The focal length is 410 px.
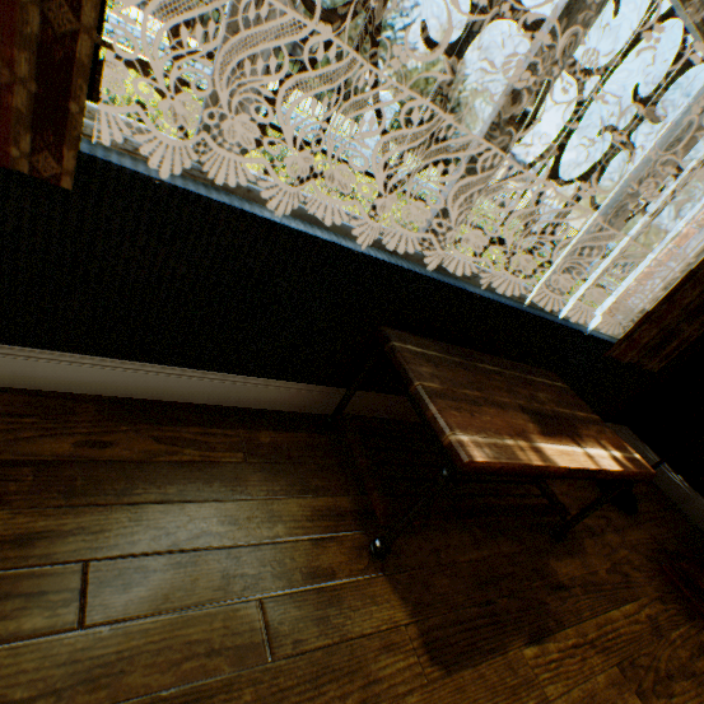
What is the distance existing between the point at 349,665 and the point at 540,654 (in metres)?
0.78

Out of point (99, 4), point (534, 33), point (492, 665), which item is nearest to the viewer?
point (99, 4)

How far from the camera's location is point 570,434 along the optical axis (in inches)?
64.5

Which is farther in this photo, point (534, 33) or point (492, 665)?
point (534, 33)

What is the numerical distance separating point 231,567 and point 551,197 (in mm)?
68608

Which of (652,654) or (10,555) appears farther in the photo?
(652,654)

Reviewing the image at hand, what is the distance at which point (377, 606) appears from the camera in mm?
1261

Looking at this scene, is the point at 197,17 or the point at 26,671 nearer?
the point at 26,671

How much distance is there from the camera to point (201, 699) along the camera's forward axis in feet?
2.86

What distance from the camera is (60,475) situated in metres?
1.09

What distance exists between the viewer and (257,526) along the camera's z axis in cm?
127

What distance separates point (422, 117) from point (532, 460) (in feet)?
4.25

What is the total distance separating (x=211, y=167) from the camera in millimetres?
1156

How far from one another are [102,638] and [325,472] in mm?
879

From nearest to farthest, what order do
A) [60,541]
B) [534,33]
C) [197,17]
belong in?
[60,541]
[534,33]
[197,17]

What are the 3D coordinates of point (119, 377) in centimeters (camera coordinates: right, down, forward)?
(-80, 9, 135)

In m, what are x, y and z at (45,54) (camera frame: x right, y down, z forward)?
(-0.57, -0.55, 0.74)

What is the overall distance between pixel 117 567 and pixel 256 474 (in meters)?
0.52

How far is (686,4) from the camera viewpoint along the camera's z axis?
4.69 feet

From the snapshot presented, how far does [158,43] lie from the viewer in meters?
11.5

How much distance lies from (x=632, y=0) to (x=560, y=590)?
68.4m

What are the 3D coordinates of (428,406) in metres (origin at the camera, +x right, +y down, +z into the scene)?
(0.24, 0.17, 1.28)

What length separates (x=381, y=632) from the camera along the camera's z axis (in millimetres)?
1203
